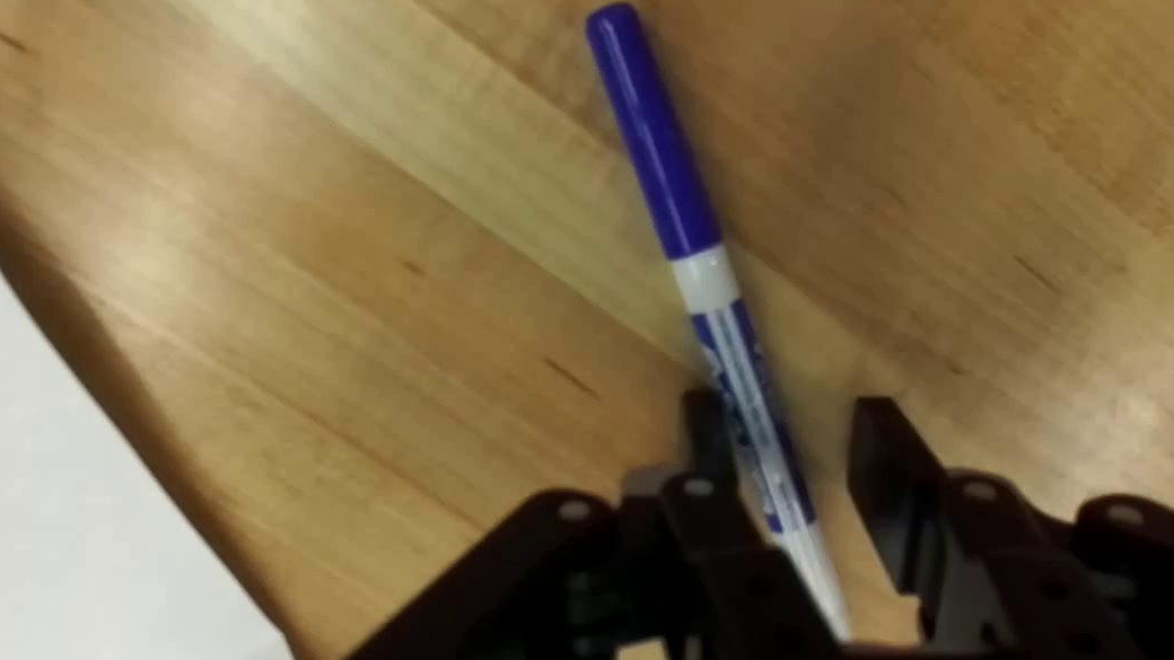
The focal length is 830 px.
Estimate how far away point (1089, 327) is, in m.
0.174
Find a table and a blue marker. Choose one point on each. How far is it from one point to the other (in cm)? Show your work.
Table: at (431, 351), depth ~ 16.3 cm
Blue marker: at (724, 322), depth ~ 15.9 cm
Difference across the image ~ 5.8 cm
Depth difference = 16.3 - 15.9 = 0.4 cm
Straight-line distance = sqrt(difference across the image**2 + depth difference**2) = sqrt(5.8**2 + 0.4**2) = 5.8 cm
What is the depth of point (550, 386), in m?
0.166
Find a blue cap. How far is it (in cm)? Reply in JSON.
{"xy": [653, 137], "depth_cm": 15.2}
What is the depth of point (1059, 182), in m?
0.169
